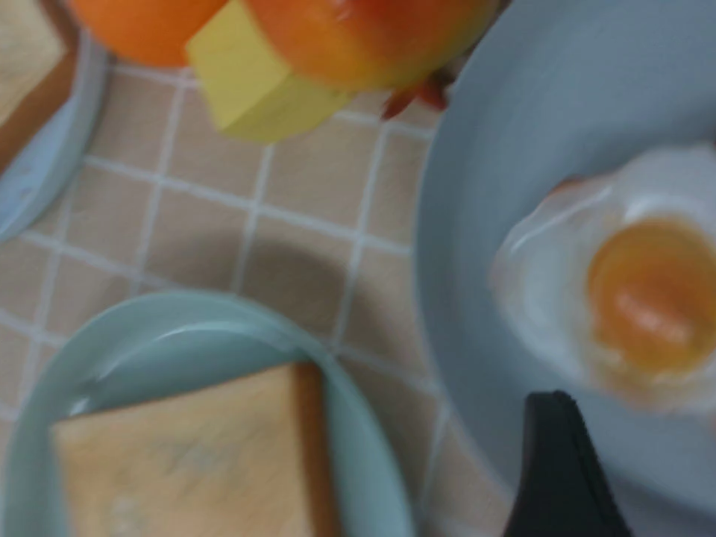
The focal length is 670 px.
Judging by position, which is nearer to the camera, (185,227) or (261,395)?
(261,395)

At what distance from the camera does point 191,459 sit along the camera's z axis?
0.25m

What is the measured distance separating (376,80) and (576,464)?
140 mm

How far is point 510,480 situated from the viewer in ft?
0.65

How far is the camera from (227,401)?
9.55 inches

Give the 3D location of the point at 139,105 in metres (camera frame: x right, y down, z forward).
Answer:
(-0.092, -0.069, 0.297)

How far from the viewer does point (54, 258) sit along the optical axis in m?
0.32

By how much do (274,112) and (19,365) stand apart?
18.2cm

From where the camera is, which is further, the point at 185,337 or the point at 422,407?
the point at 185,337

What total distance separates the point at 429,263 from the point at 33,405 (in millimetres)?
180

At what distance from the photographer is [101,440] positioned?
0.27m

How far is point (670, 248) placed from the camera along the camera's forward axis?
0.18 m

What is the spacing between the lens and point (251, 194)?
0.878 feet

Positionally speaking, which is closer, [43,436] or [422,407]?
[422,407]

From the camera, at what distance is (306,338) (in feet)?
0.76

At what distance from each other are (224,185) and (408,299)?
93 mm

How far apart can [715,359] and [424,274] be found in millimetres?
89

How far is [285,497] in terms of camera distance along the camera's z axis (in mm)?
229

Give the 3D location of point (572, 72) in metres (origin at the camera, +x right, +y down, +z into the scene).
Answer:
(0.066, -0.060, 0.205)

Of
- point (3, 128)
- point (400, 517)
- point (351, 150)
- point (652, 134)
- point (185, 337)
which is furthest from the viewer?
point (3, 128)

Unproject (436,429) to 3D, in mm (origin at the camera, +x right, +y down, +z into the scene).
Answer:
(26, 54, 225)

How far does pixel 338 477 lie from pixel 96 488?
10.0 cm

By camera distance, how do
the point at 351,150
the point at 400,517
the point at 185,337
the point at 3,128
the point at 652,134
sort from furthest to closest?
the point at 3,128, the point at 185,337, the point at 351,150, the point at 400,517, the point at 652,134
